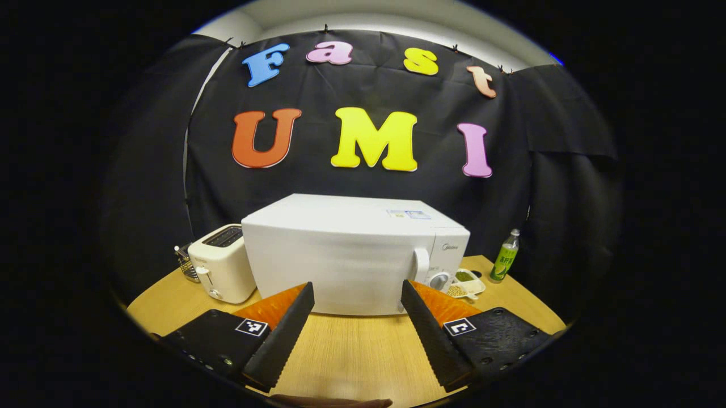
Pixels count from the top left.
quick q: the spot at x=514, y=233 under 30 cm from the cam? Answer yes or no.
no
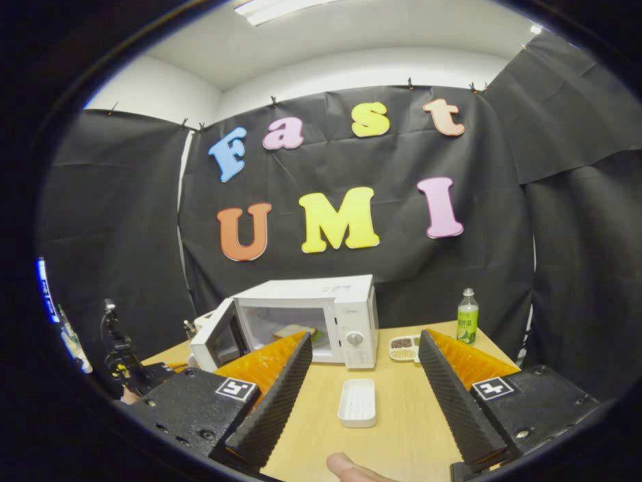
quick q: the spot at x=191, y=125 under 190 cm from the cam? Answer yes or no.
yes
